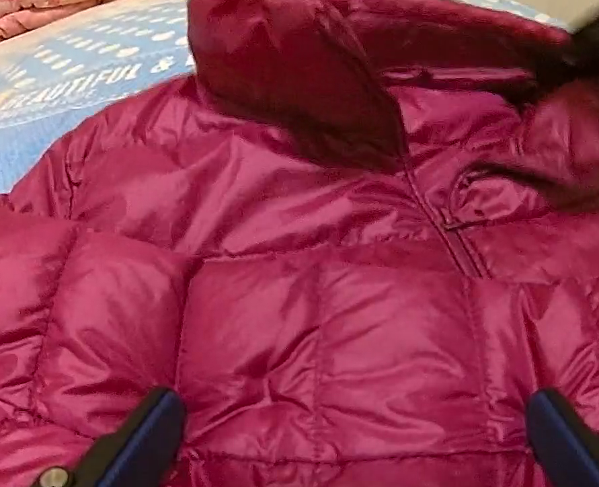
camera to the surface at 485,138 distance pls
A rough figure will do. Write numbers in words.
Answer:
Nineteen centimetres
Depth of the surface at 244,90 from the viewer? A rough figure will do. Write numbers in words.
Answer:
Nineteen centimetres
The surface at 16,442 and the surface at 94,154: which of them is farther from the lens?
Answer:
The surface at 94,154
